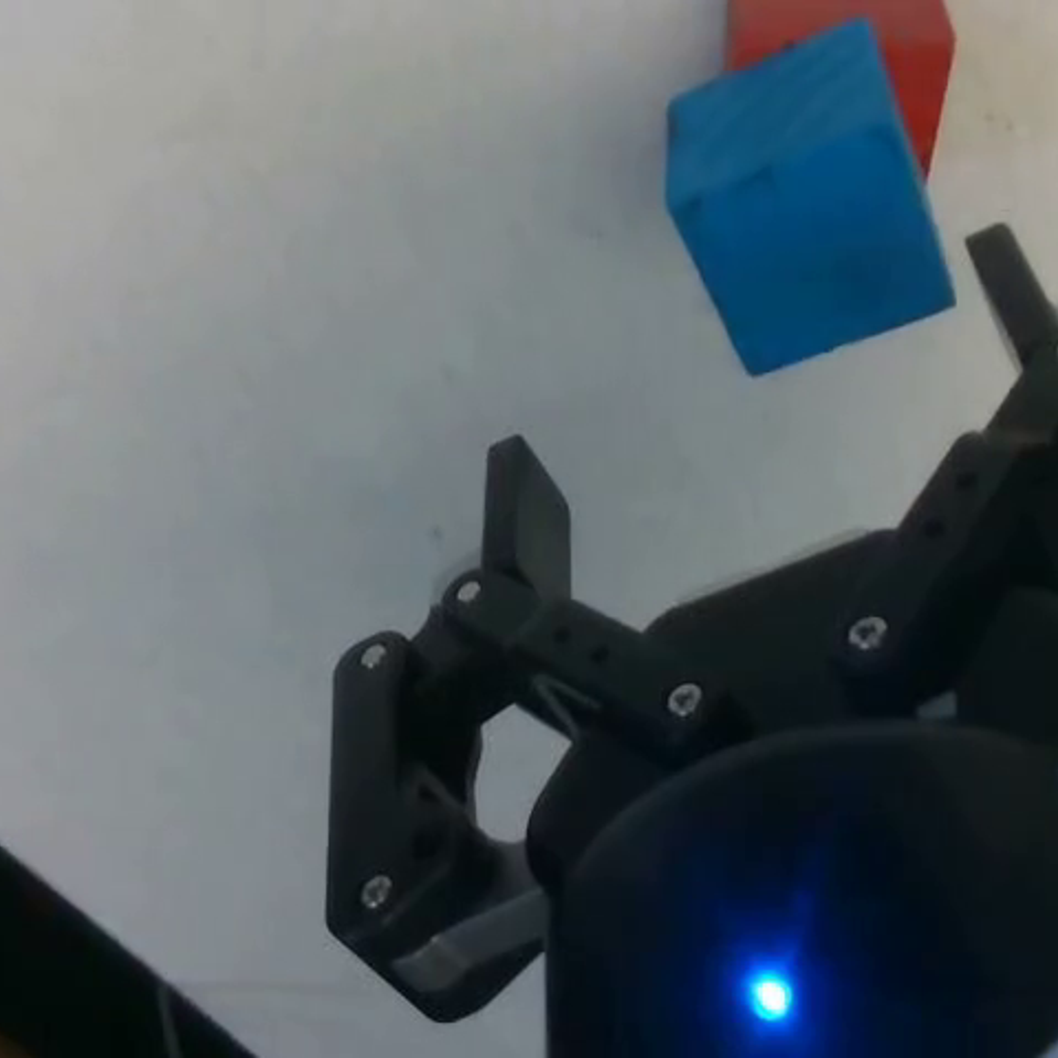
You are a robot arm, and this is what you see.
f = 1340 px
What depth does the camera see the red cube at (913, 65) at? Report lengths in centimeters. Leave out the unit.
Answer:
30.7
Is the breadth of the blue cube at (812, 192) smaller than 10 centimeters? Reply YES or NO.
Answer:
YES
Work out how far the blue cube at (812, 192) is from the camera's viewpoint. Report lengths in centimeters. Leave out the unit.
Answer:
27.2
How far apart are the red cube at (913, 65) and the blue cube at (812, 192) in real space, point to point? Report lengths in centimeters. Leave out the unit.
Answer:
5.9
